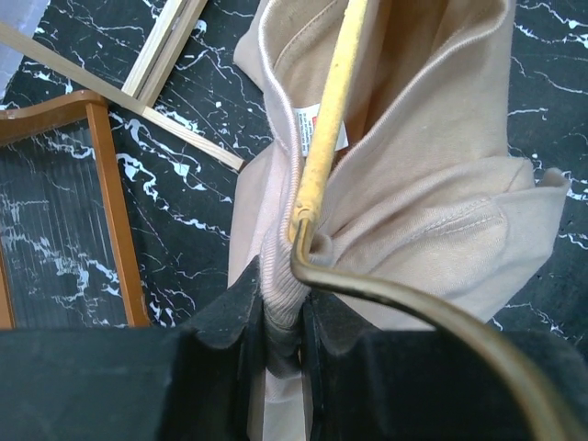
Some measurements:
Input: Could you estimate how much farther the spot at pixel <175, 99> is from the camera than the spot at pixel <261, 286> (m)? Answer in a sentence.
Output: Along the optical axis, the spot at pixel <175, 99> is offset behind the spot at pixel <261, 286> by 0.285 metres.
Input: At what distance from the camera does the spot at pixel <411, 274> appear (m)? Answer in a sentence.
Output: The distance between the lens and the spot at pixel <411, 274> is 0.181 metres.
Input: How far does the spot at pixel <526, 80> lie from the point of view of this shot (m)? Answer in a sentence.
Output: Relative to the camera, the spot at pixel <526, 80> sits at a depth of 0.331 metres.
Input: how far away is the spot at pixel <160, 167> from the camera in this shot
Use m. Answer in a sentence.
Output: Seen from the camera, the spot at pixel <160, 167> lies at a depth of 0.397 metres.
